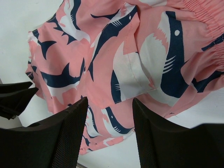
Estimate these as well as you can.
If the gripper were to line up with the gathered waistband at (196, 14), would it shift left or right?
Right.
How far do I need to slide sideways to line up with the fabric at (105, 52)?
Left: 0.007 m.
Please estimate how far the fabric at (105, 52) lies ahead of the gripper tips along its pointing axis.
0.059 m.
